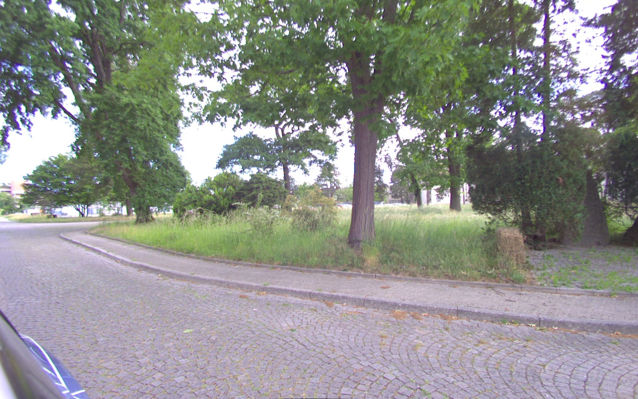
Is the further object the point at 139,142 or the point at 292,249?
the point at 139,142

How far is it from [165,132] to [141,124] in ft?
25.2

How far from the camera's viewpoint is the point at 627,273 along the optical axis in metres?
6.11

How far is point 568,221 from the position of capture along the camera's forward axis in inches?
351

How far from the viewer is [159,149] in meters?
23.8

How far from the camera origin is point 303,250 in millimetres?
8722

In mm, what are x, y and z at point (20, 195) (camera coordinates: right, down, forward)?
(-48780, -511, 55140)

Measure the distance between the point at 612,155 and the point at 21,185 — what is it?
72979mm

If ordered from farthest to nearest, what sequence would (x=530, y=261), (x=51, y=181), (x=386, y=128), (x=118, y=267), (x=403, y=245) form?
(x=51, y=181) → (x=118, y=267) → (x=403, y=245) → (x=530, y=261) → (x=386, y=128)

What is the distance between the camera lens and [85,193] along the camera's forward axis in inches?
2208

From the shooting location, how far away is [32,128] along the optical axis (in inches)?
1150

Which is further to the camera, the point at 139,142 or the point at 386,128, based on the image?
the point at 139,142

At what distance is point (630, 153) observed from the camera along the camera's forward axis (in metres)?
9.27

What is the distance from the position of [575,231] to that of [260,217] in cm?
904

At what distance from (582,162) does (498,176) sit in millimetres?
1990

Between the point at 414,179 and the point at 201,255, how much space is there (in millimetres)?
33437

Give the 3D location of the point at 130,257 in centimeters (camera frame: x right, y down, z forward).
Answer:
(-570, 179, 1031)

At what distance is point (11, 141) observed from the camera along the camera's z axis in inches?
1017

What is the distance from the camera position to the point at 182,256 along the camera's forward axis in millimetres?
10036

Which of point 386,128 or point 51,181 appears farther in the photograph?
point 51,181

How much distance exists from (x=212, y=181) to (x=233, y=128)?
61.6ft

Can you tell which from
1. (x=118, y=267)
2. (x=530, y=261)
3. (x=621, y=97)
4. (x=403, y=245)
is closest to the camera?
(x=530, y=261)

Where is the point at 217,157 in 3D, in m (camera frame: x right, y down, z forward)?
(-7.83, -3.26, 26.83)
